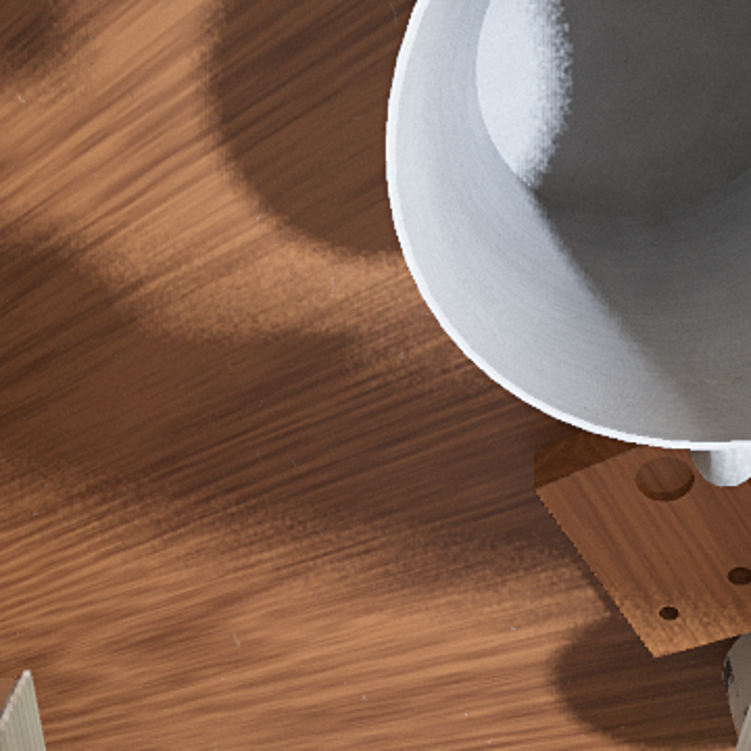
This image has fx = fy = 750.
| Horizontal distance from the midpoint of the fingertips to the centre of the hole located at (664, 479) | 8.0 centimeters |
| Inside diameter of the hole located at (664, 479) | 1.7 centimeters |
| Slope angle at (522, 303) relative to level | 89° |
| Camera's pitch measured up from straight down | 30° |
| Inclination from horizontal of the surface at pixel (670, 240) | 87° |
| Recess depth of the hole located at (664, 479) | 0.5 centimeters |
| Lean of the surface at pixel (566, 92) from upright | 90° |
